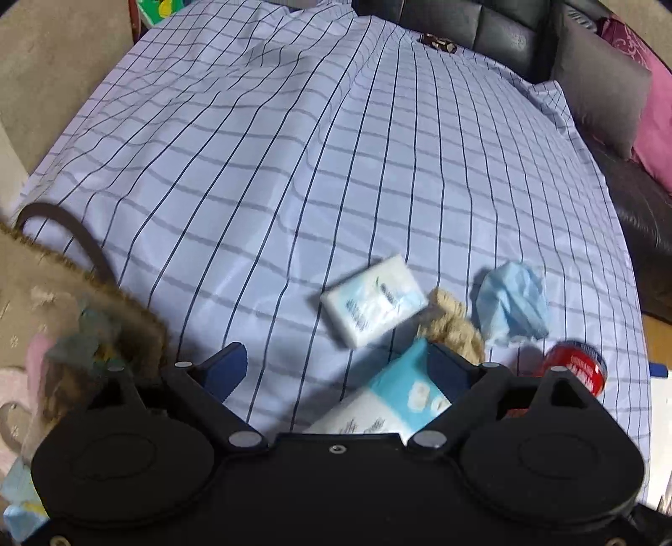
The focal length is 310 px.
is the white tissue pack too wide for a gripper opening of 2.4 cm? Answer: Yes.
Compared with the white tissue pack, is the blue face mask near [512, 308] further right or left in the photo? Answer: Right.
